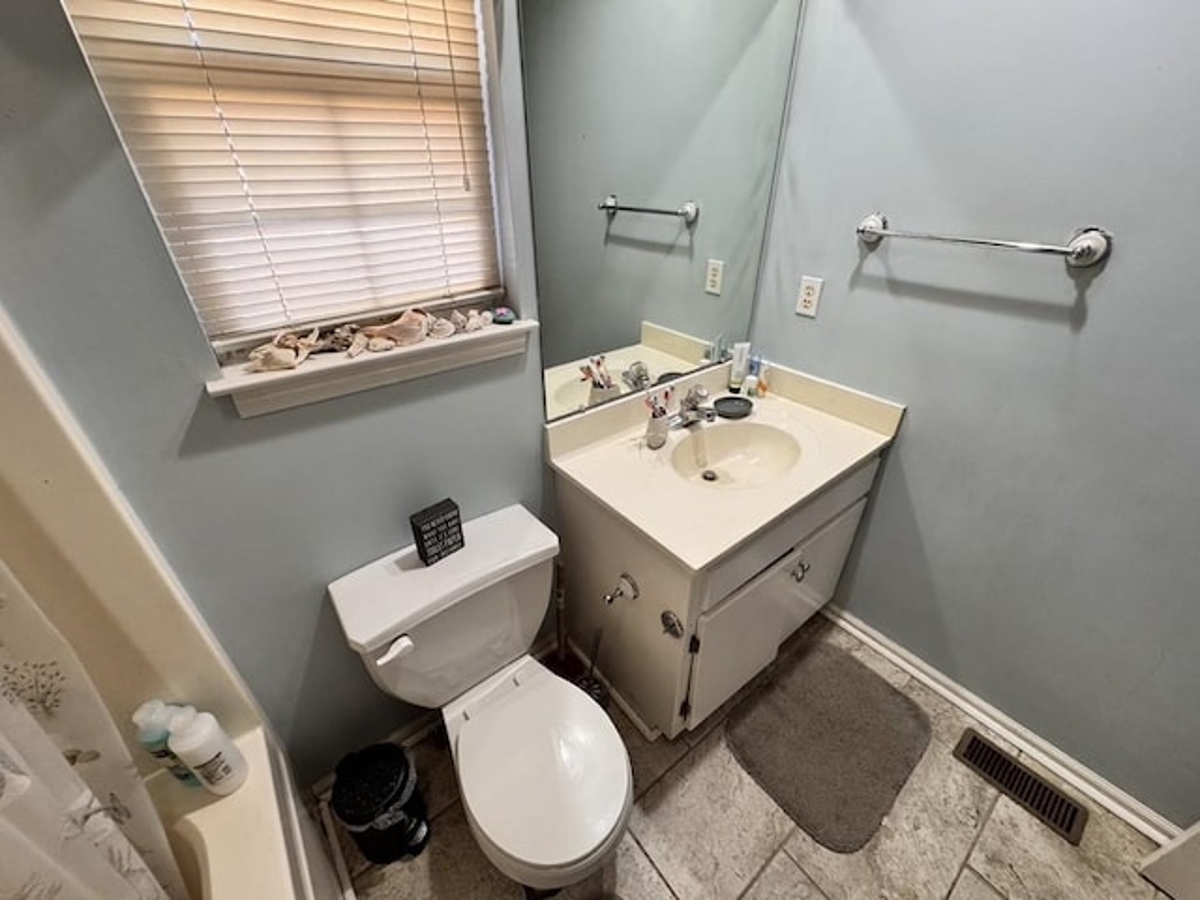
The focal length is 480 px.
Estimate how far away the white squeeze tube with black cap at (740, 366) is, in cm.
164.6
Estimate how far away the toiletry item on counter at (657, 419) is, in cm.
136.1
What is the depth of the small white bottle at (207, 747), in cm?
84.1
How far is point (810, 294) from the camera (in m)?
1.468
